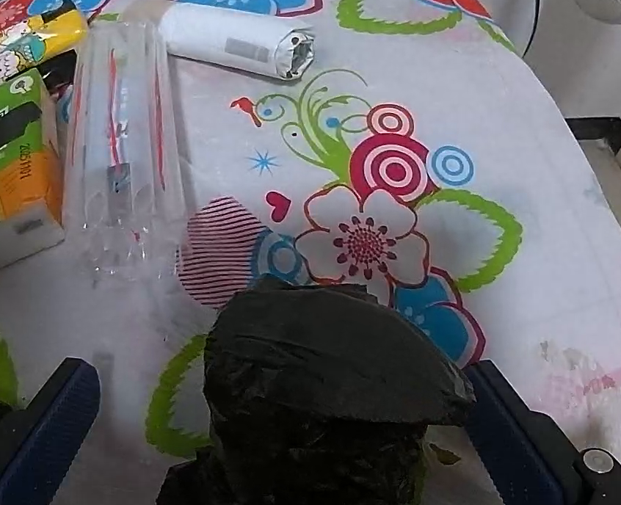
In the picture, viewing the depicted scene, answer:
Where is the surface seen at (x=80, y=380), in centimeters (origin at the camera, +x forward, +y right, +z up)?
(9.6, -5.5, -3.2)

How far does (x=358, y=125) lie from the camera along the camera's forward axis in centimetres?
15.8

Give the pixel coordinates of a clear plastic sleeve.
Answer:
(127,131)

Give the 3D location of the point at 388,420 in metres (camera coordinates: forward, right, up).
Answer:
(0.077, 0.014, -0.030)

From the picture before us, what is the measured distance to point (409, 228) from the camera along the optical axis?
13.8 centimetres

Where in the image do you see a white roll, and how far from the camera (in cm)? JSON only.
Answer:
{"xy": [236, 40], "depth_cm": 15.6}

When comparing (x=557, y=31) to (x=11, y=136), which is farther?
(x=557, y=31)

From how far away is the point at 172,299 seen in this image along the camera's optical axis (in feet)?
0.418

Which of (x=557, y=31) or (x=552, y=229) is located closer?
(x=552, y=229)

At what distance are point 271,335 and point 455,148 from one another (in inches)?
4.10

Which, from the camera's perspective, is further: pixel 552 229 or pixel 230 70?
pixel 230 70

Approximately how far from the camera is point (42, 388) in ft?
0.285

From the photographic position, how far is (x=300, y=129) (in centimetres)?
15.7

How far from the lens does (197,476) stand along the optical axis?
93mm

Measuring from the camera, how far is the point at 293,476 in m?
0.079

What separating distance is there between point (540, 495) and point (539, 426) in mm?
17

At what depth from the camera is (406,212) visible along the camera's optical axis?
0.141 m

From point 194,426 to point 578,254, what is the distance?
0.131m

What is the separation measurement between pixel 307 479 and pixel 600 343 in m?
0.100
